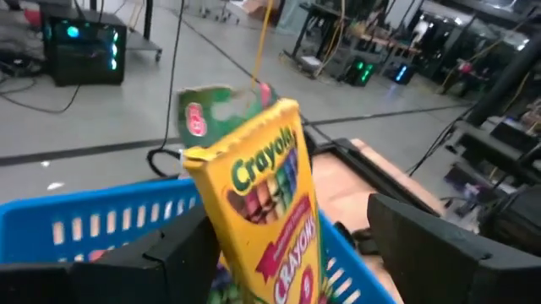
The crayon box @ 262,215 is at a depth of 0.09 m.
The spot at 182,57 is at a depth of 3.11 m.
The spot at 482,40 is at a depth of 4.70 m.
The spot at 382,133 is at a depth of 3.33 m.
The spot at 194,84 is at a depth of 2.69 m.
